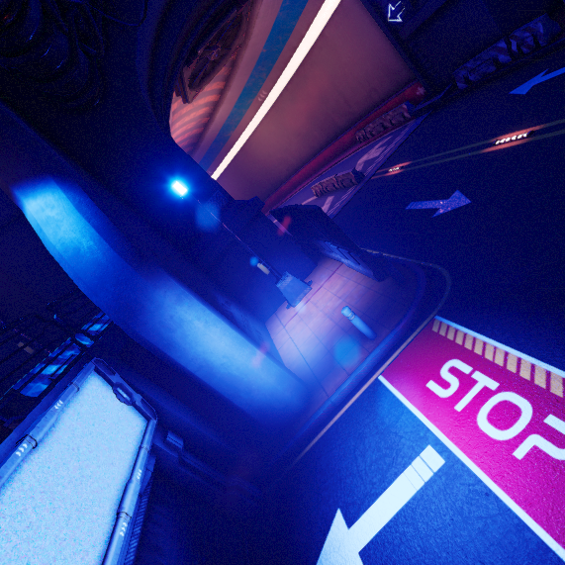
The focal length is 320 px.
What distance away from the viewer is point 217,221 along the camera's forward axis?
38.6ft

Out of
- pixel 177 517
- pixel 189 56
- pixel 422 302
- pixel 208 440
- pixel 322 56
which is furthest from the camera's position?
pixel 322 56

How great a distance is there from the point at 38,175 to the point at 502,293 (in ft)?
34.5

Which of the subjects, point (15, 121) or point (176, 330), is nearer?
point (176, 330)

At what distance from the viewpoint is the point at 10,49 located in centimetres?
719

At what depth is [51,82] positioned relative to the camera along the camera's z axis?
28.9ft

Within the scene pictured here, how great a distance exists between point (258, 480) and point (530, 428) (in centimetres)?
546

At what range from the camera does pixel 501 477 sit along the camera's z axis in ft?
13.6

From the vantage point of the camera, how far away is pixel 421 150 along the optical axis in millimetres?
14592

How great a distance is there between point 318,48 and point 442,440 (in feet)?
86.6

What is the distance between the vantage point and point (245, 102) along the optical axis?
30.6m

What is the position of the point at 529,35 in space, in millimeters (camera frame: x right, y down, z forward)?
(9245, -9277, 12088)

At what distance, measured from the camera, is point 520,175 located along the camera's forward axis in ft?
26.4

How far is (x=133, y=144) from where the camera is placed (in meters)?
11.8

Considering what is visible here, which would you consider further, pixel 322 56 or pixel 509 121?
pixel 322 56

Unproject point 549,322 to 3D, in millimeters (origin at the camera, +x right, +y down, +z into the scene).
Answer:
(4152, 614, 5057)

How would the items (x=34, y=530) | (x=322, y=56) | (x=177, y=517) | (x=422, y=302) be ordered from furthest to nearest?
(x=322, y=56) > (x=422, y=302) > (x=177, y=517) > (x=34, y=530)

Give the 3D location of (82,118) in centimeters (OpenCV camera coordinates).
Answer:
(-727, -597, 1126)

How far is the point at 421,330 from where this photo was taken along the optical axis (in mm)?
6941

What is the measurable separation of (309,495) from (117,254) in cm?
614

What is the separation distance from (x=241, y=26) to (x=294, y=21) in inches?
175

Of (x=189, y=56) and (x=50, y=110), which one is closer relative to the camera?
(x=50, y=110)

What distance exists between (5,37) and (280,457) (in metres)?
11.0
